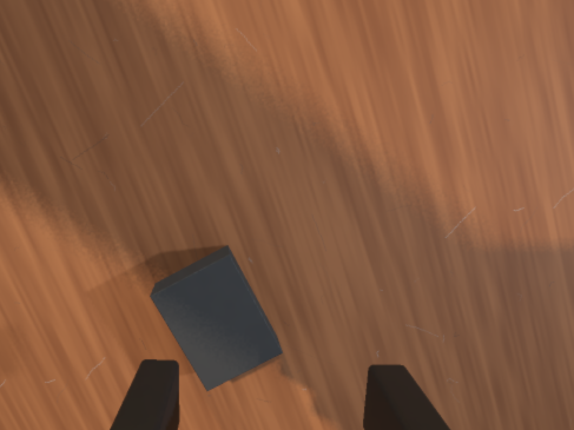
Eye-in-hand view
forward distance from fingertips along the tool axis to the block at (216, 318) = 3 inches
left or right from the jaws to the block at (216, 318) = left
